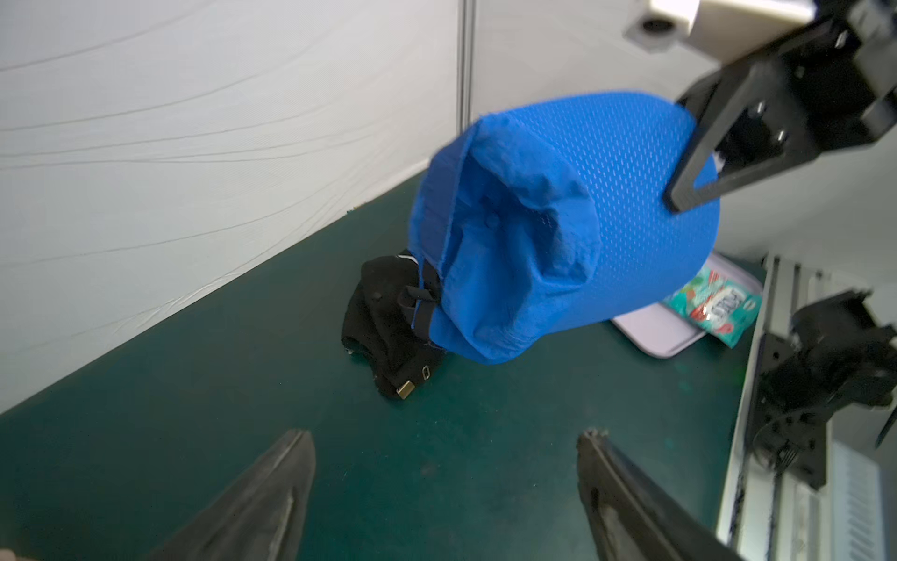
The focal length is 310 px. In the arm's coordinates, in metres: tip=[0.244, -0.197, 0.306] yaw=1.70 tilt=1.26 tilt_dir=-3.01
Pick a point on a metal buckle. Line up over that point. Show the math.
Metal buckle: pixel (405, 389)
Going straight down, the gripper lands at: (446, 558)
Gap right in the image ≈ -0.052 m
Gap up in the image ≈ 0.153 m
Image right, in the arm's axes = (cos(yaw), sin(yaw)) = (cos(1.70), sin(1.70)) = (-0.129, 0.992)
Image up, in the arm's axes = (-sin(yaw), cos(yaw)) = (-0.992, -0.129)
Move = gap right × image right + gap up × image up = -0.052 × (-0.129, 0.992) + 0.153 × (-0.992, -0.129) = (-0.145, -0.071) m
New position = tip + move = (0.244, -0.197) + (-0.145, -0.071) = (0.099, -0.268) m
Length of the move = √((-0.145)² + (-0.071)²) = 0.161 m
Lined up to begin with (within 0.02 m)? 0.161 ≥ 0.02, so no
